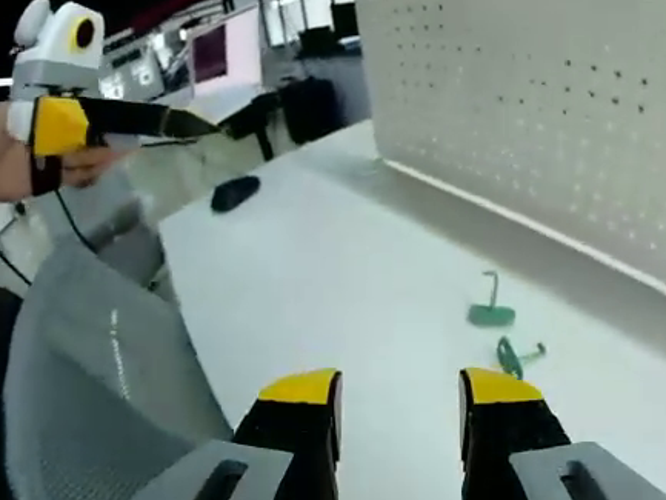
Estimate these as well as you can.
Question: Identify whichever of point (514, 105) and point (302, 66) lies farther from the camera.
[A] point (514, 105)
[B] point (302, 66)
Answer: B

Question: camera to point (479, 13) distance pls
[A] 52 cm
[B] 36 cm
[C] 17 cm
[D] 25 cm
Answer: D

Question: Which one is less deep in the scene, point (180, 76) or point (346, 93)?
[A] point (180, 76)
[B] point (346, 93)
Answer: B

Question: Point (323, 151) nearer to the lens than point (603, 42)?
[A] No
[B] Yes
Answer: A

